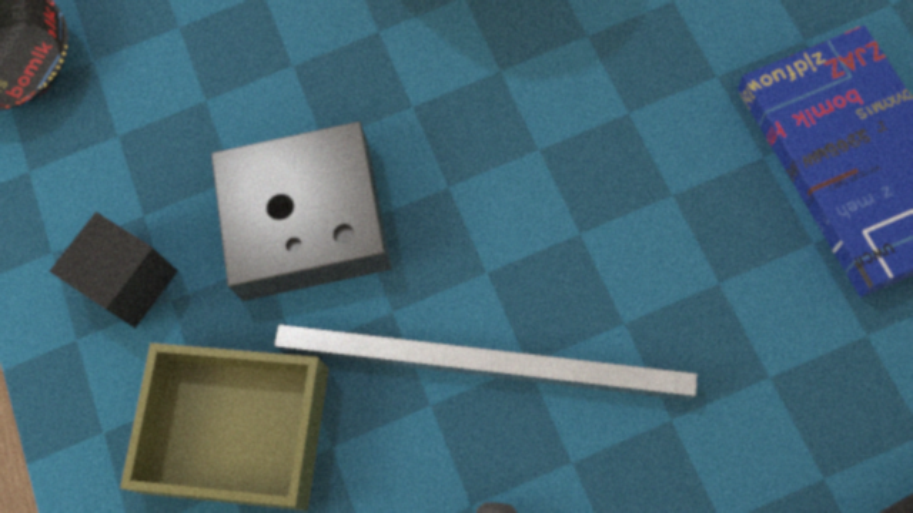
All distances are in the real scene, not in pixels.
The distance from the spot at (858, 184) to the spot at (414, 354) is 209 mm.
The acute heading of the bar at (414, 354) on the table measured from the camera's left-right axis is 8°.
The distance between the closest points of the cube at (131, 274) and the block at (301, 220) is 28 mm.
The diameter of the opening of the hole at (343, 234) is 10 mm.
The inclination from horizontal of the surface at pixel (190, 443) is 0°.
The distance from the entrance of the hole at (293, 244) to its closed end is 4 mm.
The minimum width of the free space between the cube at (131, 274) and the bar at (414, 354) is 61 mm.
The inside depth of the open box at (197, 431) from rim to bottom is 19 mm.
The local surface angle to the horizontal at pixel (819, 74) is 0°.
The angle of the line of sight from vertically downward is 20°.
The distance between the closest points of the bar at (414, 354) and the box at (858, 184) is 83 mm.
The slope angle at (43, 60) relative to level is 0°.
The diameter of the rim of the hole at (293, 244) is 7 mm.
